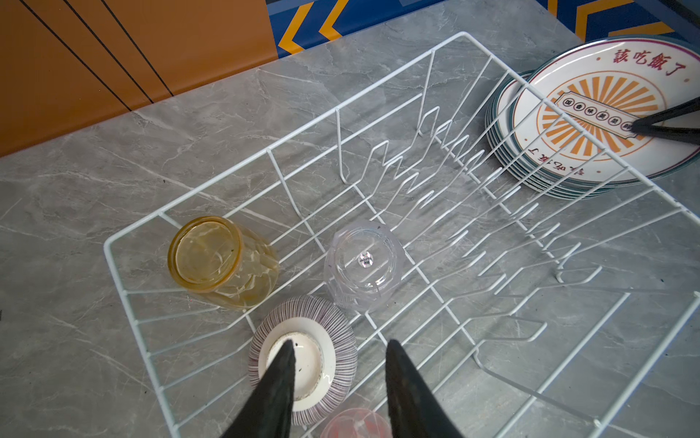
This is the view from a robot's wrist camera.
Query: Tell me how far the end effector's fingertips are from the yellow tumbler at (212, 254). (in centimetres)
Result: 16.2 cm
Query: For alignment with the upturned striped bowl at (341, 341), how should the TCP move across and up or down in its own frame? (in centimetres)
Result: right by 0.2 cm, then down by 12.1 cm
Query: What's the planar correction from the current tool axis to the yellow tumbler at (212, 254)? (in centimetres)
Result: left by 10.9 cm, then down by 3.5 cm
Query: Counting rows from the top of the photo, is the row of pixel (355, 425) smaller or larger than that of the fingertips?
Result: larger
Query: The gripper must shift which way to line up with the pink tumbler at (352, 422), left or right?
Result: right
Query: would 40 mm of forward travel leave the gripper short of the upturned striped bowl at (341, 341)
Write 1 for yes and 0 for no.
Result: 1
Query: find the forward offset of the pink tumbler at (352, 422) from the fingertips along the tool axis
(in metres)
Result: 0.081 m
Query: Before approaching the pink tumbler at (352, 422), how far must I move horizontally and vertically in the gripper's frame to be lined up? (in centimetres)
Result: right by 1.4 cm, then down by 21.8 cm
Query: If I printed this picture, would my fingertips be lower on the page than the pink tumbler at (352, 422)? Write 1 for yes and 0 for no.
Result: 0
